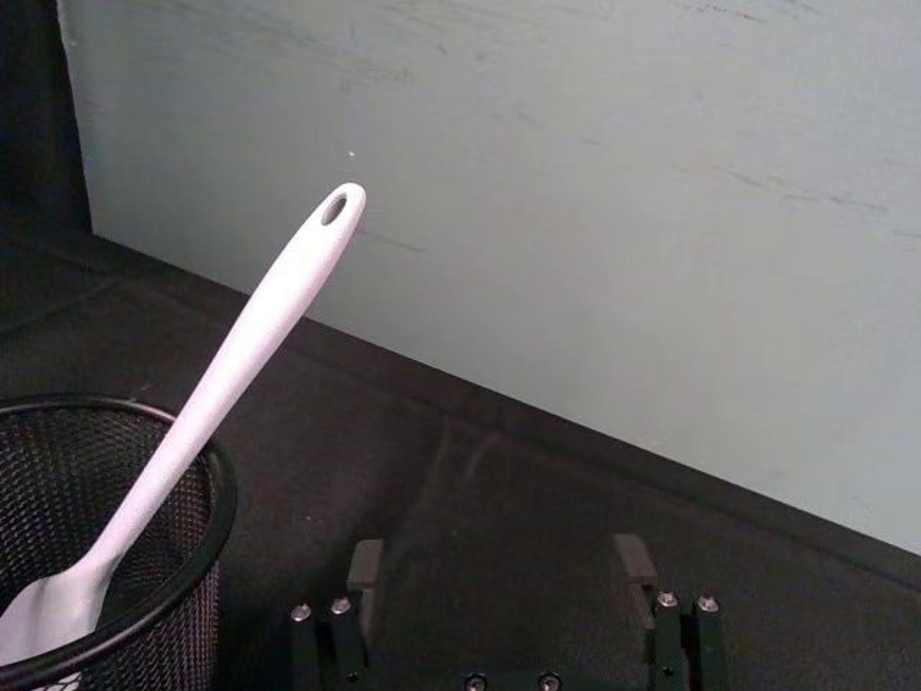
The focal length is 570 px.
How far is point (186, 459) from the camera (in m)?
0.16
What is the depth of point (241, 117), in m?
0.71
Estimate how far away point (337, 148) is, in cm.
68.6
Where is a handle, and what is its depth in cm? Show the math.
Location: (308, 258)
Endpoints: (104, 564), (356, 186)
Span in the image = sqrt((356 - 104)^2 + (564 - 186)^2) = 454 px
True span ≈ 13.1 cm
Distance from the camera = focal length * true span / span in the image = 570 * 13.1 / 454 = 16.4 cm
